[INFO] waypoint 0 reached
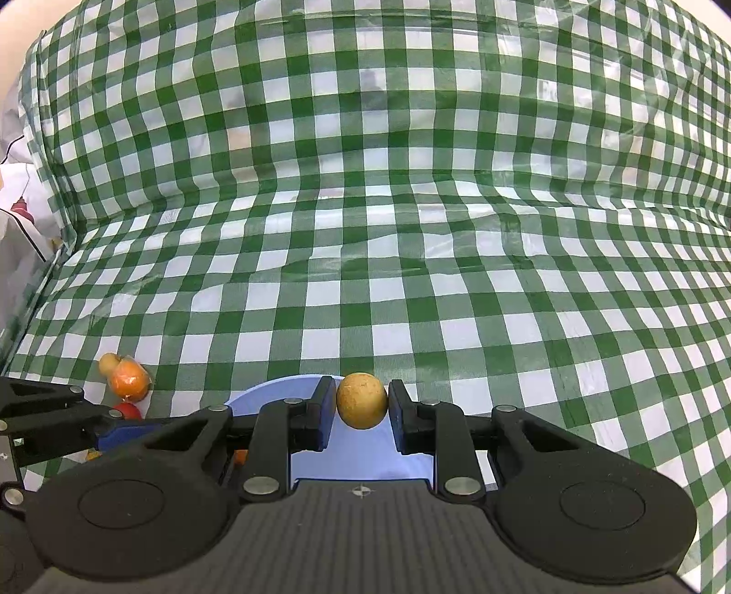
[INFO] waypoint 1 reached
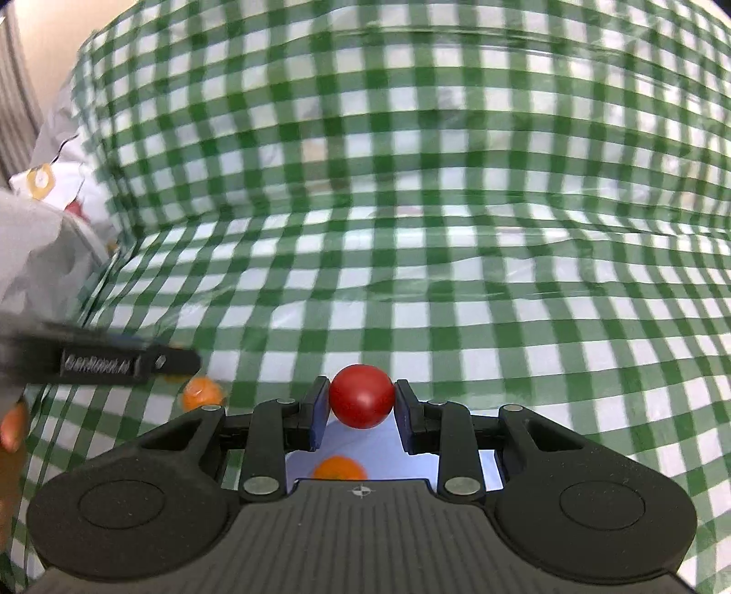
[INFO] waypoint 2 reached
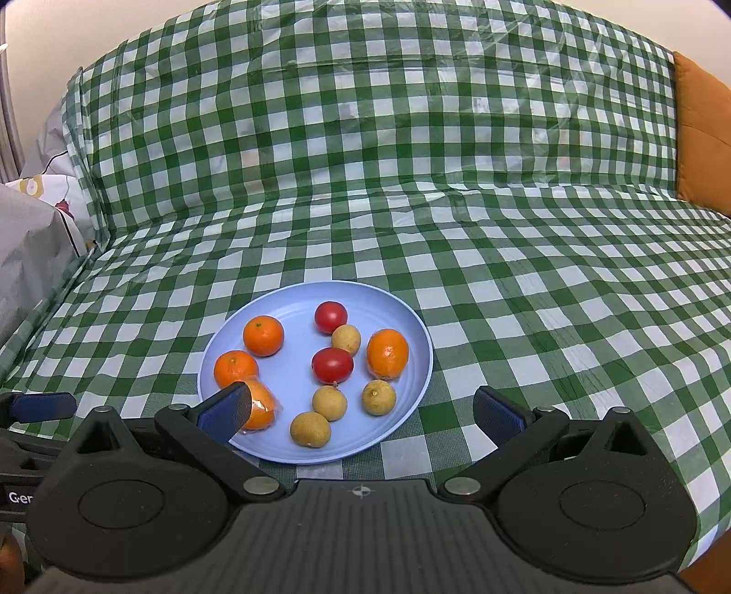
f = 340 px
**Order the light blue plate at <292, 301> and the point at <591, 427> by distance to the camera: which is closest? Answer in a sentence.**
Between the light blue plate at <292, 301> and the point at <591, 427>, the one more in the foreground is the point at <591, 427>.

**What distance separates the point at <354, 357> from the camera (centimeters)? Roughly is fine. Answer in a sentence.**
The point at <354, 357> is at a depth of 29 cm.

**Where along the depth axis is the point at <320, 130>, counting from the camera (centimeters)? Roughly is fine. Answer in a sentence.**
The distance from the camera to the point at <320, 130> is 54 cm.

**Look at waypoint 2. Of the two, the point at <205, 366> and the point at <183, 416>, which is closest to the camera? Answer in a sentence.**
Between the point at <205, 366> and the point at <183, 416>, the lens is nearest to the point at <183, 416>.

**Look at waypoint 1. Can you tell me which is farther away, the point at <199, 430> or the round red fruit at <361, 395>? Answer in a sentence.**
Comparing the point at <199, 430> with the round red fruit at <361, 395>, the object at greater depth is the round red fruit at <361, 395>.

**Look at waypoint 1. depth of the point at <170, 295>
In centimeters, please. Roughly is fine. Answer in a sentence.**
The point at <170, 295> appears at a camera distance of 39 cm.

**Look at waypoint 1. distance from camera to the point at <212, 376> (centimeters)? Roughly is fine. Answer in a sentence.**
The distance between the lens and the point at <212, 376> is 31 cm.

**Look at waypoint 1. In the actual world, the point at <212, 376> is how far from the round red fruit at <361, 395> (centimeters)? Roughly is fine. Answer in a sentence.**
The round red fruit at <361, 395> lies at a distance from the point at <212, 376> of about 24 cm.

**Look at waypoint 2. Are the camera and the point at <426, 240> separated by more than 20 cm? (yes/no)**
yes

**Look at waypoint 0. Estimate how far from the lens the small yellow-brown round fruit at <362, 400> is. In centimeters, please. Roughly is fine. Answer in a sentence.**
The small yellow-brown round fruit at <362, 400> has a depth from the camera of 12 cm.

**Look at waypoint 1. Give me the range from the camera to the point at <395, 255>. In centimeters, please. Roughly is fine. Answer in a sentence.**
From the lens, the point at <395, 255> is about 38 cm away.

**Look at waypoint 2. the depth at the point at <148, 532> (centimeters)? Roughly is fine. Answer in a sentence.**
The image puts the point at <148, 532> at a depth of 4 cm.

